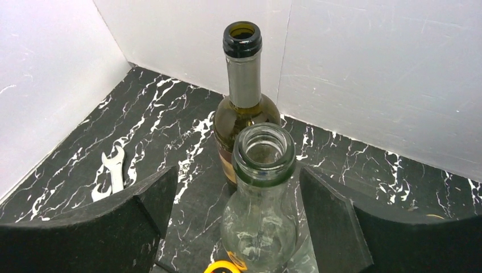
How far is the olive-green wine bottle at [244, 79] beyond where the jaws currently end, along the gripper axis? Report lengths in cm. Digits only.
8.1
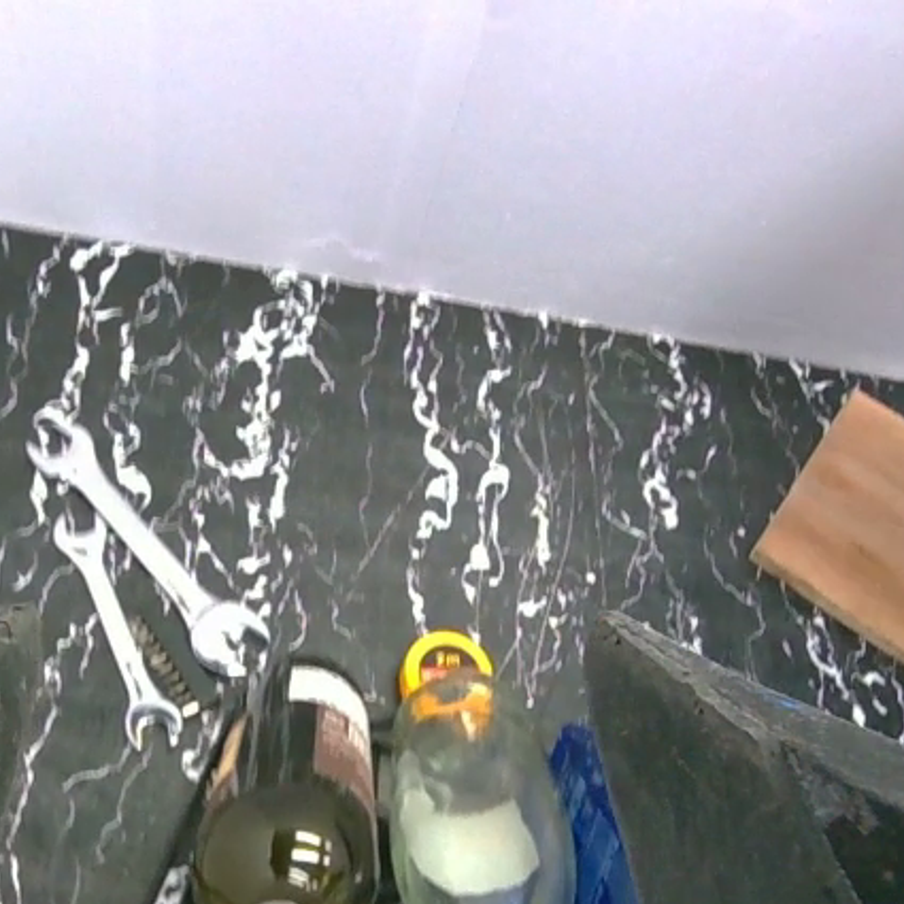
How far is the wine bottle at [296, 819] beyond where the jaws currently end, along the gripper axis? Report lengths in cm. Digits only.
5.5
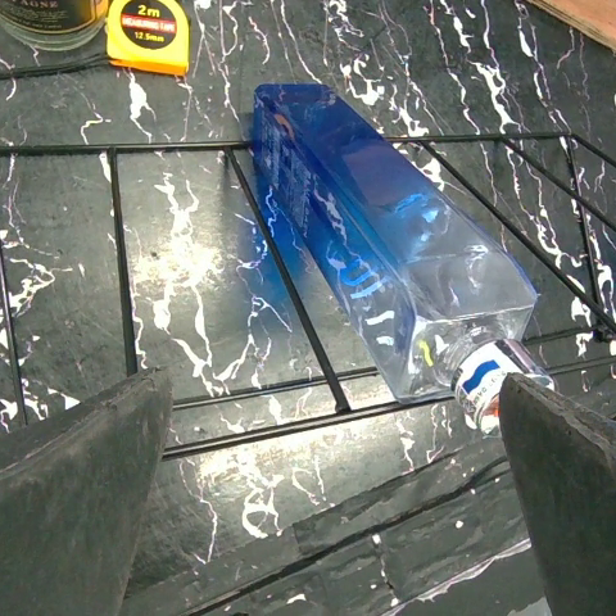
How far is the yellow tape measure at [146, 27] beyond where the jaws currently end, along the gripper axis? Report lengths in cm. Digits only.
33.3
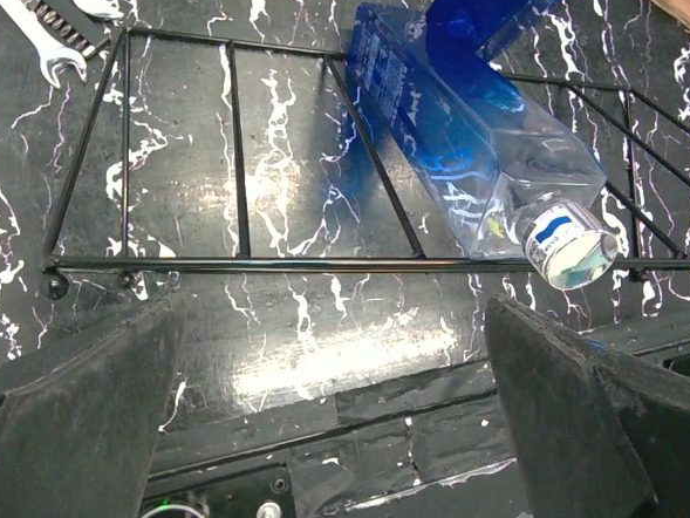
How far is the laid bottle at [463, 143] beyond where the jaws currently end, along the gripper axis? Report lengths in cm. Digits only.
12.4
